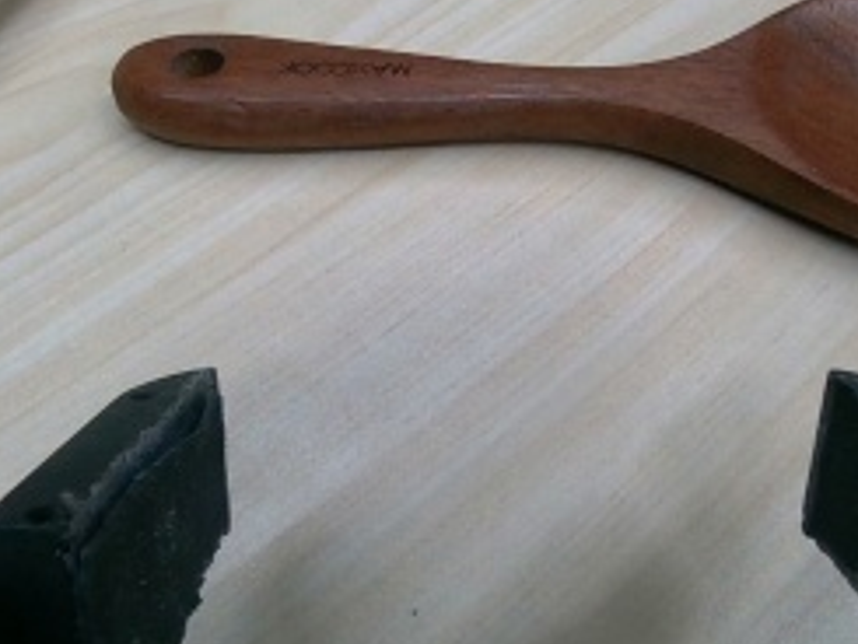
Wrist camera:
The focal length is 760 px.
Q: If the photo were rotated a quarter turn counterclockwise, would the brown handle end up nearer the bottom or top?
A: bottom
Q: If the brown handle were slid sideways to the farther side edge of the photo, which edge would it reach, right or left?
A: right
